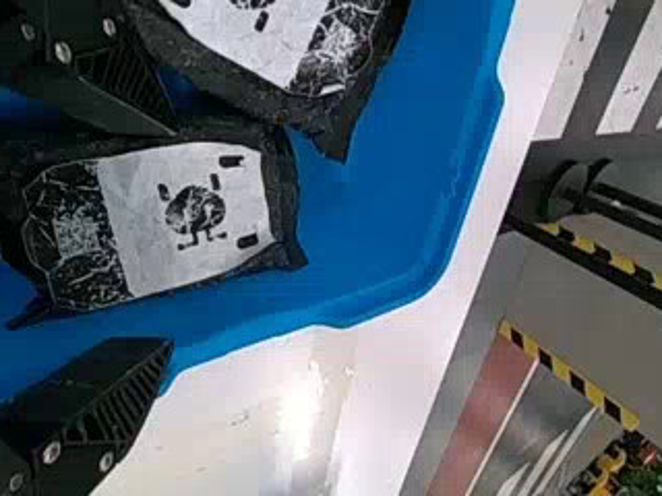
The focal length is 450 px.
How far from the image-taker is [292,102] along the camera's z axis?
0.189 meters

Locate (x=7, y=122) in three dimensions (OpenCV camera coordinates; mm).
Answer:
(-124, -48, 170)

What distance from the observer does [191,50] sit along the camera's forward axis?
15.6cm

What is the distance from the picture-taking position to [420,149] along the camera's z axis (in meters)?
0.234

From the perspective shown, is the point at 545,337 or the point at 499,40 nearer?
the point at 499,40

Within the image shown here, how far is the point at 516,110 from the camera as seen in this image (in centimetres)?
35.2

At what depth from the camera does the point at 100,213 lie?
17.1cm

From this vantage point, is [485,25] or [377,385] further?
[377,385]

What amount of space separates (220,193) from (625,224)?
2285 mm

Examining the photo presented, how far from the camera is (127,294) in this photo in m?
0.176

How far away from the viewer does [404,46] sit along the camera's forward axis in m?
0.223

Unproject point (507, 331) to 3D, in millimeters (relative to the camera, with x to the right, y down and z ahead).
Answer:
(1017, 482, 2564)

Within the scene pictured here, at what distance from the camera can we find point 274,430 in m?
0.379

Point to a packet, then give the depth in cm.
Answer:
(193,211), 18.8 cm

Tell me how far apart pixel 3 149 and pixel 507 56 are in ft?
0.998

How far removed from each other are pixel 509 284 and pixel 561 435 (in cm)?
431.2

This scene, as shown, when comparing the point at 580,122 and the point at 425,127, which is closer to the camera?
the point at 425,127

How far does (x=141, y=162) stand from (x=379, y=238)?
0.452 ft
